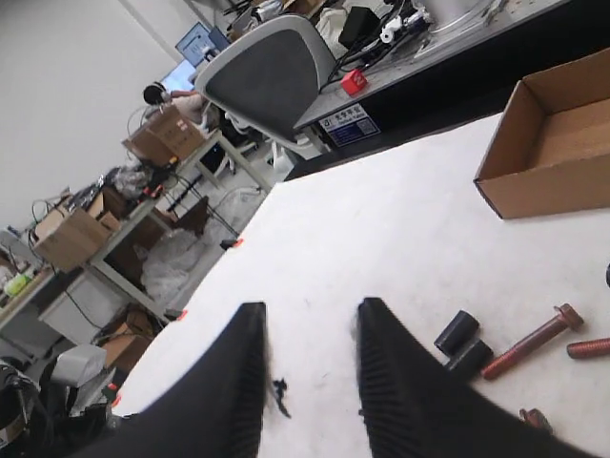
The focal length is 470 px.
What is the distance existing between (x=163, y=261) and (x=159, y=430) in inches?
94.70

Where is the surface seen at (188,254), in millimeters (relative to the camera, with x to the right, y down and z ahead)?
(-605, 230, 2372)

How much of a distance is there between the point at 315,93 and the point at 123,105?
2544mm

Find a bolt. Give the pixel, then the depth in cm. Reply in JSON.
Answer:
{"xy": [529, 342], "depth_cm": 30.6}

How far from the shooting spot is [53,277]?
227.7 centimetres

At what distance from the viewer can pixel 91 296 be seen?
2251mm

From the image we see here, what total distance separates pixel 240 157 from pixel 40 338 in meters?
1.502

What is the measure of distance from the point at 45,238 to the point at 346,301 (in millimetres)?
1851

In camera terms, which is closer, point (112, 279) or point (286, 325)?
point (286, 325)

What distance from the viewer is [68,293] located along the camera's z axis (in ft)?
7.265

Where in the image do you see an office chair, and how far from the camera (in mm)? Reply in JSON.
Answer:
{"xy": [272, 77], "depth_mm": 1277}

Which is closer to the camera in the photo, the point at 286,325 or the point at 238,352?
the point at 238,352

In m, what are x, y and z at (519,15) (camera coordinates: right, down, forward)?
(0.261, -0.237, 0.578)

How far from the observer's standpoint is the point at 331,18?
120.3 cm

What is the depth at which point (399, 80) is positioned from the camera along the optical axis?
2.367 ft

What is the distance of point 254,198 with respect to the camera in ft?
8.268

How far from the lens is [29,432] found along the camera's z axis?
1.212 feet

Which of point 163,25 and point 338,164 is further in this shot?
point 163,25

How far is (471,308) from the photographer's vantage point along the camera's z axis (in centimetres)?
36.7
